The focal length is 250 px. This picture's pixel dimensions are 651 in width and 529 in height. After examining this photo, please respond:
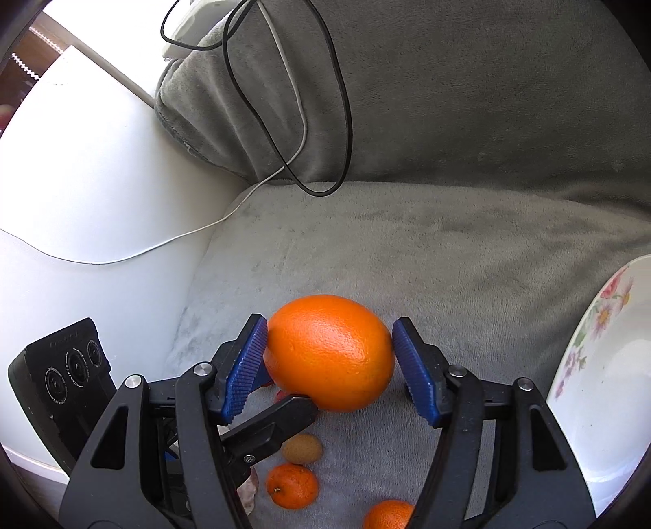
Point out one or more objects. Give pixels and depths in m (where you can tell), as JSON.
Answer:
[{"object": "white armrest", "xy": [101, 182]}, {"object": "white floral plate", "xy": [601, 386]}, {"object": "large orange", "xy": [330, 352], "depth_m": 0.103}, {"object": "grey back cushion", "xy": [447, 102], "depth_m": 0.133}]

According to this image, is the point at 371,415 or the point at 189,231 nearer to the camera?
the point at 371,415

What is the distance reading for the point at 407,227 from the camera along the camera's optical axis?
186 mm

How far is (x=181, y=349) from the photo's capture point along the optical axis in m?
0.284

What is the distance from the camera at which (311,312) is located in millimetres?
118

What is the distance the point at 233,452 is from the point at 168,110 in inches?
13.33

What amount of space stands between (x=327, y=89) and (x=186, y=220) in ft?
0.862

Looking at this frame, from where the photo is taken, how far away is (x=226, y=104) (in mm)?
201

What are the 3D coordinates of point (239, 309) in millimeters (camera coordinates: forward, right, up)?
(252, -93, -56)

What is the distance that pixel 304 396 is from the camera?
0.324ft

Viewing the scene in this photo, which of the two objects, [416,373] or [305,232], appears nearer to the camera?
[416,373]

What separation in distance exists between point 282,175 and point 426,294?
9.07 inches

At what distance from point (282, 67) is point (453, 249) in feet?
0.606

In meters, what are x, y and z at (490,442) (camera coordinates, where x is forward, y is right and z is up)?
(0.094, 0.098, -0.111)

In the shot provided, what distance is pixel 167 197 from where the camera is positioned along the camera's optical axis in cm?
28.6

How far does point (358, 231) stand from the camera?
0.687ft

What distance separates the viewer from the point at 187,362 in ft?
0.869
